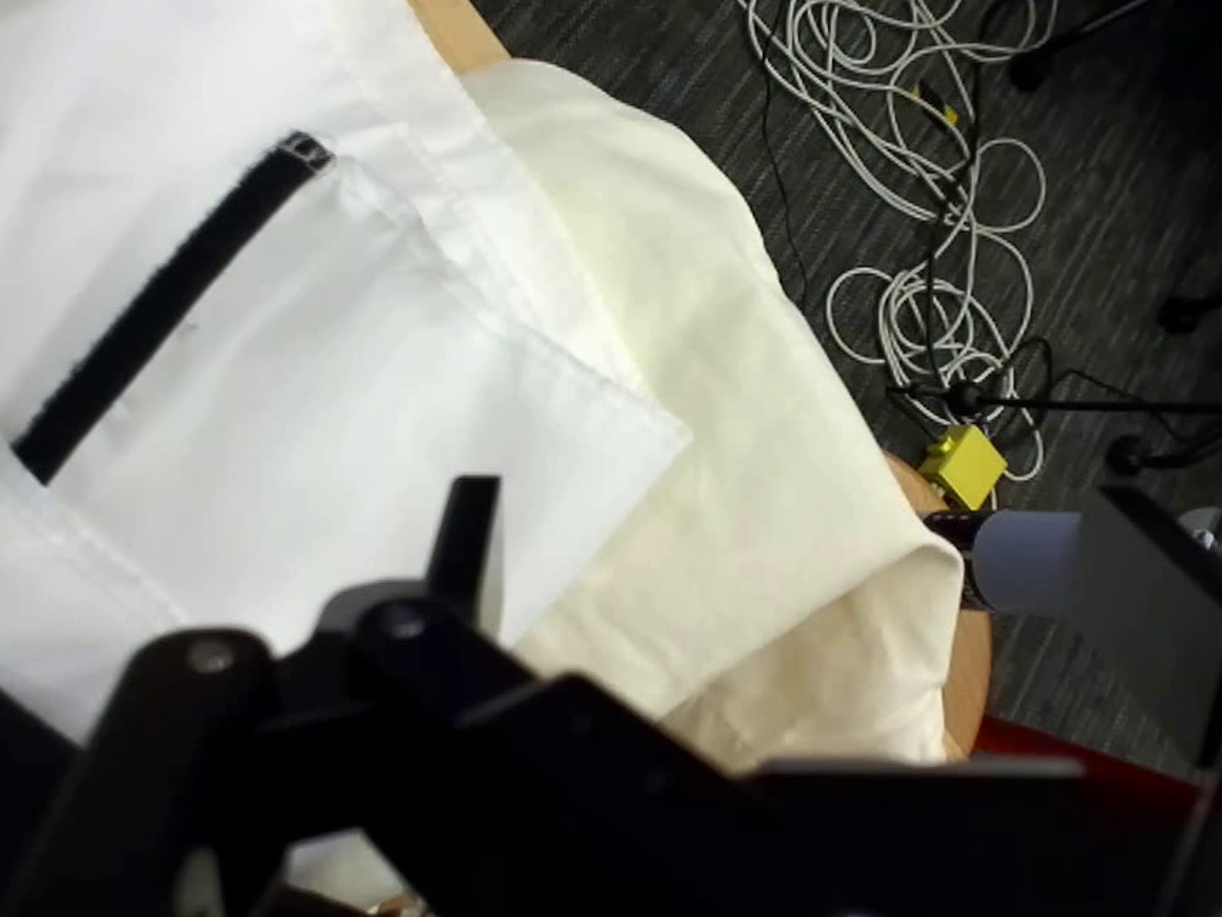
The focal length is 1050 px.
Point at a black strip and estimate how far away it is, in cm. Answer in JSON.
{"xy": [294, 160], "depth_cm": 23.4}
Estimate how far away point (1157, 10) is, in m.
1.907
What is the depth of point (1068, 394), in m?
1.743
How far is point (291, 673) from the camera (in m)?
0.111
